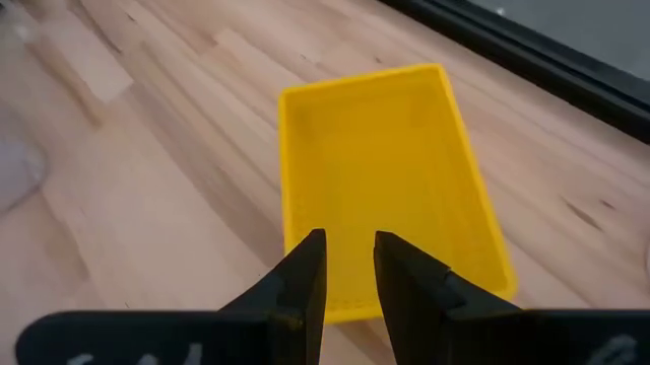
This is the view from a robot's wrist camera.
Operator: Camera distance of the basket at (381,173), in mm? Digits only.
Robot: 257
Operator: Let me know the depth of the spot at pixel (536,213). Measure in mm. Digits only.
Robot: 237
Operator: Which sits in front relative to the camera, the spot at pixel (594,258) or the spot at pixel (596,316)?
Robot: spot at pixel (596,316)
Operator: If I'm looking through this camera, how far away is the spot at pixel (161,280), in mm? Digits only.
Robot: 251
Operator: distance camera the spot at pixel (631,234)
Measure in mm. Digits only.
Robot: 223
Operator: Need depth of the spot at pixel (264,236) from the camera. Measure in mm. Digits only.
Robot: 253
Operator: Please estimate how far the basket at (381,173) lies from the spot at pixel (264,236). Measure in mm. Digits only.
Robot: 103
